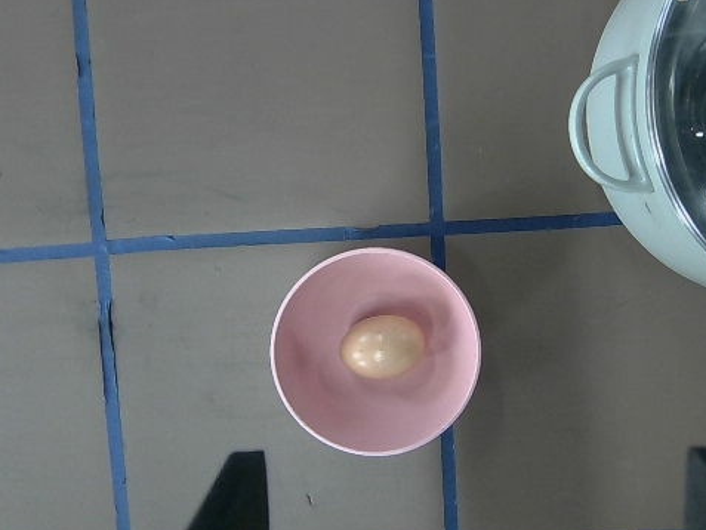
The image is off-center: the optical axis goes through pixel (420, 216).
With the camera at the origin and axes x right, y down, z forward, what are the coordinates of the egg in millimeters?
(-24, 91, 471)
